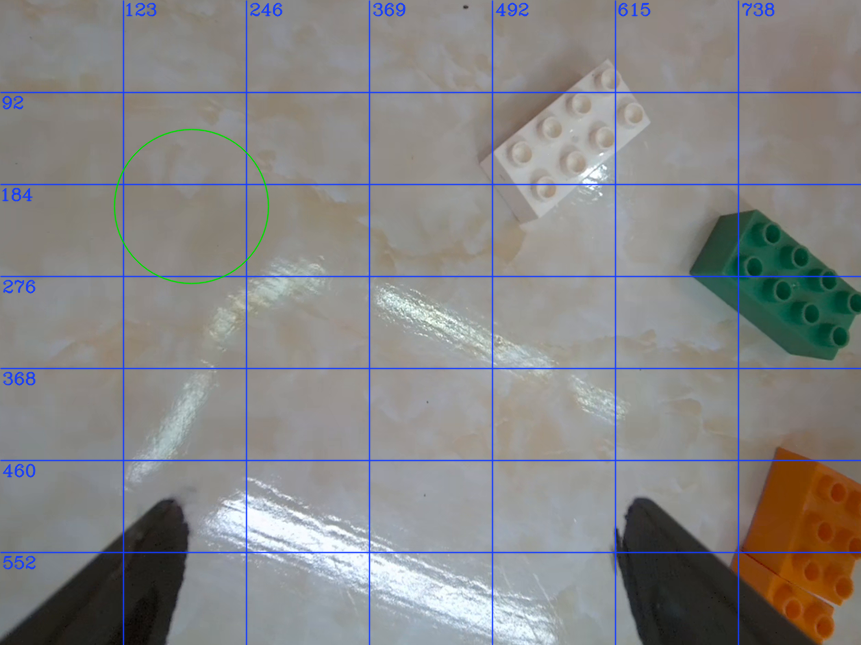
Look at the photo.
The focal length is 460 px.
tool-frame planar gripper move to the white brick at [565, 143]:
Right 63 millimeters, up 43 millimeters
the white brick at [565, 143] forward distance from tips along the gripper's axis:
124 millimeters
